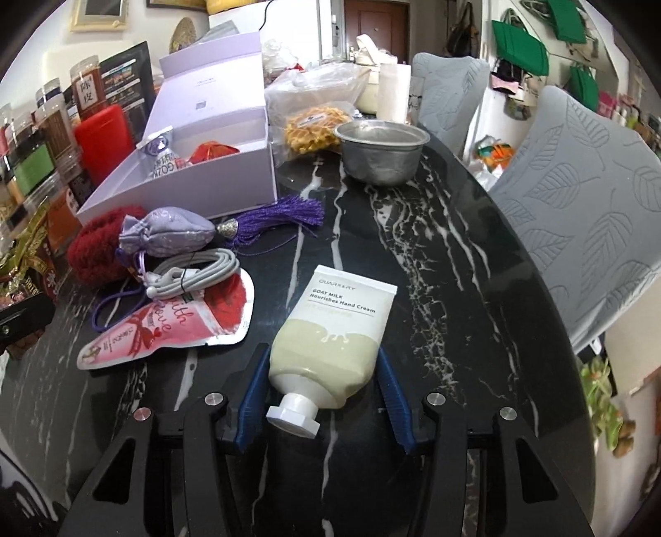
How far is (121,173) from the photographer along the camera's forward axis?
0.246 m

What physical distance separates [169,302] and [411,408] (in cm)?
15.2

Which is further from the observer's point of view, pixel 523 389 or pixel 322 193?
pixel 322 193

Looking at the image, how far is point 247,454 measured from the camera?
99 millimetres

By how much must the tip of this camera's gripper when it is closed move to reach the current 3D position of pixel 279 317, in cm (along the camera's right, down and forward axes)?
(-2.8, -1.5, 2.1)

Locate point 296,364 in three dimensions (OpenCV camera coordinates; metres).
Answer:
(-0.012, 0.033, 0.100)

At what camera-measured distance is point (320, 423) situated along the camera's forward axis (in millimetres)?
110

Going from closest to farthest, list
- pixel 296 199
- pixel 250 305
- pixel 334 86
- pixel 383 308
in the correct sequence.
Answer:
pixel 383 308, pixel 250 305, pixel 296 199, pixel 334 86

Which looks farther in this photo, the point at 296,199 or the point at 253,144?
the point at 253,144

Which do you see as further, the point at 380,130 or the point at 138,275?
the point at 380,130

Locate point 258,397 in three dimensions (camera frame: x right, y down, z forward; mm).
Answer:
(-26, 44, 88)

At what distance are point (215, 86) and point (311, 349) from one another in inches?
18.74

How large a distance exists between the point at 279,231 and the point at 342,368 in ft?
0.444

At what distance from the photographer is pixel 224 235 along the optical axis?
0.635ft

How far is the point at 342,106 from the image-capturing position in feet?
0.973

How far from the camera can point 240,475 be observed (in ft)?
0.299

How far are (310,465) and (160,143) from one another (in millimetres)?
404

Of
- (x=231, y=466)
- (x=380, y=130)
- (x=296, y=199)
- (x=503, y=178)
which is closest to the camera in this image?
(x=231, y=466)

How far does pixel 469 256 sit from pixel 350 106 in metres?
0.266

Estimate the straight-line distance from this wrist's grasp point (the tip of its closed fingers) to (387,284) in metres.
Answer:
0.055

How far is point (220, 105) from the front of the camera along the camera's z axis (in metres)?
0.315

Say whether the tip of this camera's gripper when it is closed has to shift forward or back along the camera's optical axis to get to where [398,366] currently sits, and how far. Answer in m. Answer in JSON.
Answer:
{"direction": "back", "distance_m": 0.032}

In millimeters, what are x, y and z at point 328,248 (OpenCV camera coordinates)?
(3, -25, 187)

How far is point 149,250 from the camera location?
5.99 inches

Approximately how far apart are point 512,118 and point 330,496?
2.253 meters

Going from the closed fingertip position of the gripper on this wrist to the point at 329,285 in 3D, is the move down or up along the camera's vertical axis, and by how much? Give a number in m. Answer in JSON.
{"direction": "up", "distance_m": 0.035}

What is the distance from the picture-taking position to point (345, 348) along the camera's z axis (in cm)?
10.9
